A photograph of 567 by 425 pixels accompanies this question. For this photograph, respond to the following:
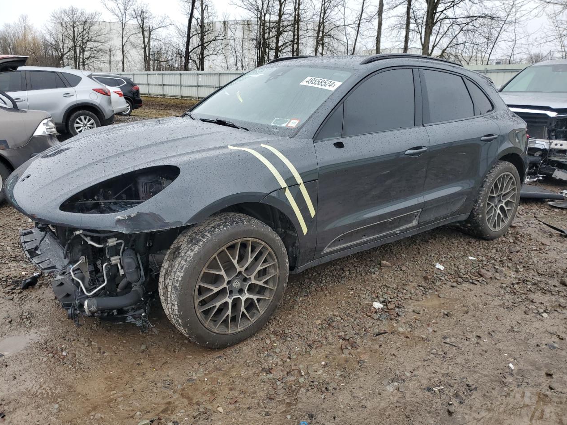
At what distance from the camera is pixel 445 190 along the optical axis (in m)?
3.82

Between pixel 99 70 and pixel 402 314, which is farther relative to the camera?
pixel 99 70

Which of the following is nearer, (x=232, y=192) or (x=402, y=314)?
(x=232, y=192)

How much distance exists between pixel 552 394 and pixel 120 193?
274cm

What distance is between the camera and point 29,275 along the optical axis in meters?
3.55

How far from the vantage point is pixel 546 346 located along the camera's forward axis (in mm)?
2828

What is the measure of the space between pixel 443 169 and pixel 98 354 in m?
3.01

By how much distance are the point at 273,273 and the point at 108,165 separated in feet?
3.99

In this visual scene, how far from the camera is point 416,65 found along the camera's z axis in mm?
3680

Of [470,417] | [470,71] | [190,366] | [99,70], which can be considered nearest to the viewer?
[470,417]

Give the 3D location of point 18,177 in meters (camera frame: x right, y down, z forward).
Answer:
(-1.78, -0.23, 2.89)

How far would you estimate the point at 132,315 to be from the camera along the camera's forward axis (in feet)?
8.46

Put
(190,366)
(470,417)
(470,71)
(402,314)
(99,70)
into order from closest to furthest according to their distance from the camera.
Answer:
(470,417), (190,366), (402,314), (470,71), (99,70)

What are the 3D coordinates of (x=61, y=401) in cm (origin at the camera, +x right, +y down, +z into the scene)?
(-118, 101, 228)

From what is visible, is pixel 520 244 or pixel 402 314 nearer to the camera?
pixel 402 314

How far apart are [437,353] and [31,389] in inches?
94.5

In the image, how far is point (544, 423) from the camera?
2.18 metres

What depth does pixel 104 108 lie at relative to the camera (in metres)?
10.2

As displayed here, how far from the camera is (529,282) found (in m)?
3.74

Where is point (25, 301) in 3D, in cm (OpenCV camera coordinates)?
(-193, 66, 321)

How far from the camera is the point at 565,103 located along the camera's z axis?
6726 millimetres

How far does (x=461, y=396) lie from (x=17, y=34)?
71860 mm

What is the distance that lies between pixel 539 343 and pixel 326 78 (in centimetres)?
240
